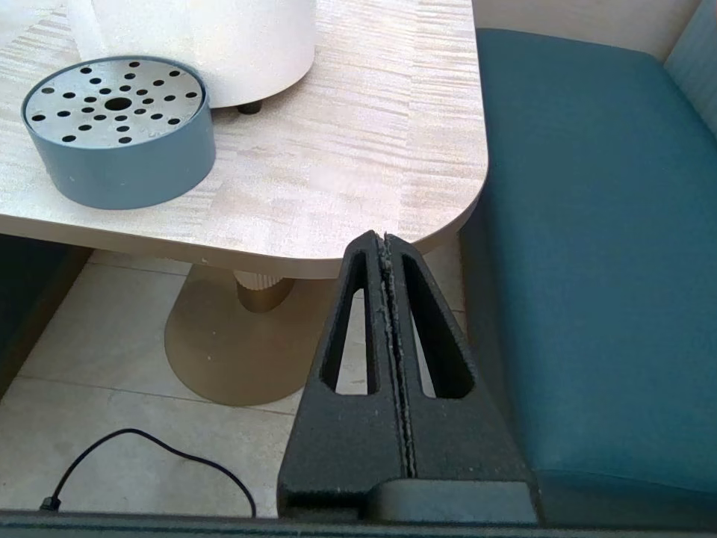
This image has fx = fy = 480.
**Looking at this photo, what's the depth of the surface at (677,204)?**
approximately 84.9 cm

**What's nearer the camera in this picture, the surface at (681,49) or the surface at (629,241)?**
the surface at (629,241)

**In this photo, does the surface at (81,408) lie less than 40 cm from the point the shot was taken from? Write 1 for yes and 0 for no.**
0

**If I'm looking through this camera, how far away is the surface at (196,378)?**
approximately 101.1 cm

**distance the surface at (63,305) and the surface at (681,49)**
approximately 161.7 cm

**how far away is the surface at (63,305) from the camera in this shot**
approximately 110.8 cm

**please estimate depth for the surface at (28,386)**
approximately 97.3 cm

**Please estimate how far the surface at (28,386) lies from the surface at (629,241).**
approximately 117.7 cm

